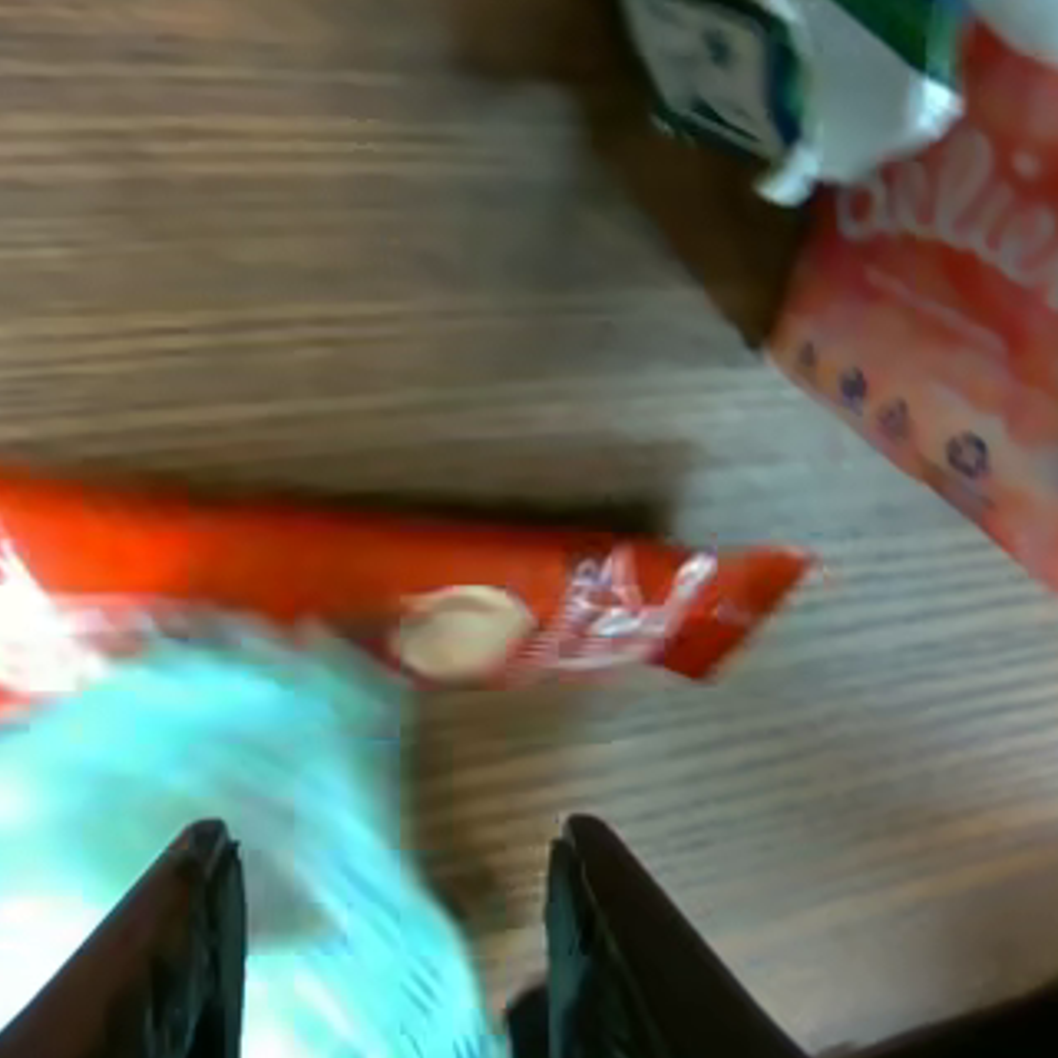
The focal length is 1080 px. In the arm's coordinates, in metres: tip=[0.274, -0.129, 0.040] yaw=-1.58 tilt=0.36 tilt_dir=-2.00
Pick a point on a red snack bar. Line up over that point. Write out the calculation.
Red snack bar: at (170, 593)
Spot straight below the gripper: (270, 562)
Offset right in the picture ≈ -0.013 m
Offset up in the picture ≈ -0.003 m
Picture right, in the arm's axes = (cos(yaw), sin(yaw)) = (cos(-1.58), sin(-1.58)) = (-0.009, -1.000)
Picture up, in the arm's axes = (-sin(yaw), cos(yaw)) = (1.000, -0.009)
Move = offset right * picture right + offset up * picture up = -0.013 * (-0.009, -1.000) + (-0.003) * (1.000, -0.009) = (-0.003, 0.013) m
Target = tip + move = (0.274, -0.129) + (-0.003, 0.013) = (0.271, -0.116) m
Length of the move = sqrt((-0.003)^2 + 0.013^2) = 0.013 m
Lined up before moving (within 0.02 m)? 0.013 < 0.02, so yes
